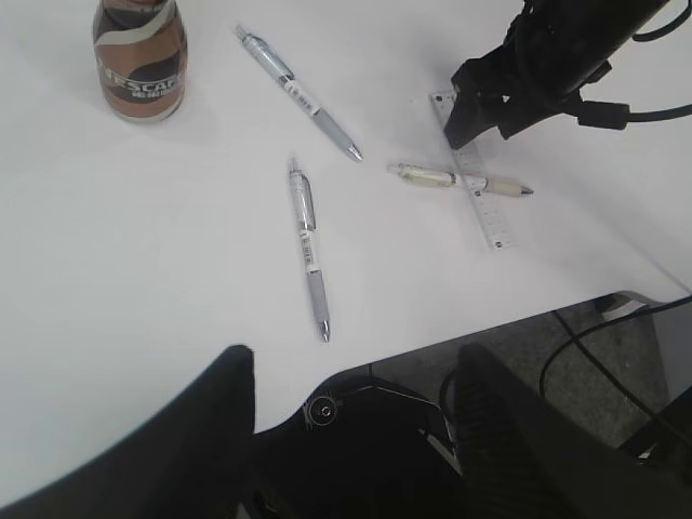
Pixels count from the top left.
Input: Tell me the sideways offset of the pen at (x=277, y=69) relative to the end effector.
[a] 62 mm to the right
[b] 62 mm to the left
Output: [b]
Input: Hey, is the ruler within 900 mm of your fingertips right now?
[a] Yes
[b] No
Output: [a]
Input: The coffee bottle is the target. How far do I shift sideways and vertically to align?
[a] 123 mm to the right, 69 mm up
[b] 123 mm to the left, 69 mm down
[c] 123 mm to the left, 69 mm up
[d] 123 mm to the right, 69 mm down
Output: [c]
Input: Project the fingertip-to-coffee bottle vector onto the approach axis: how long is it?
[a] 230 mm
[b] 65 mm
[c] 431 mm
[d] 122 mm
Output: [a]
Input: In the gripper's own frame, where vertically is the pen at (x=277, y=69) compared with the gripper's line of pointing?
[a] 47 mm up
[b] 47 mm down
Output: [a]
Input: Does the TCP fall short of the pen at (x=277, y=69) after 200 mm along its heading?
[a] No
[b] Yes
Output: [b]
